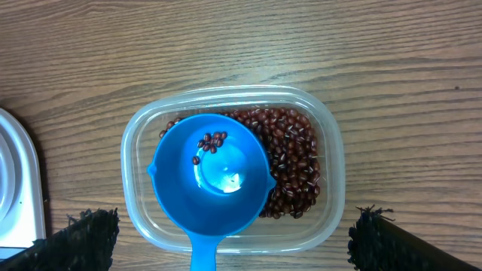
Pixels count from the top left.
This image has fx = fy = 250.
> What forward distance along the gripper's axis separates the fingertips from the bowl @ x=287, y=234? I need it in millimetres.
68 mm
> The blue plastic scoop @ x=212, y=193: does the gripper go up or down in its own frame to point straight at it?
Down
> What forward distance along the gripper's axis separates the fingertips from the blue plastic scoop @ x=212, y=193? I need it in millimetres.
106 mm
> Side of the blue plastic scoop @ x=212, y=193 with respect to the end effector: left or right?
Left
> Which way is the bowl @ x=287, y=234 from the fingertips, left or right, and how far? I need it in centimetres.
Right by 3.7 cm
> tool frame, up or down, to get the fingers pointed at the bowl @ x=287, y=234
Down
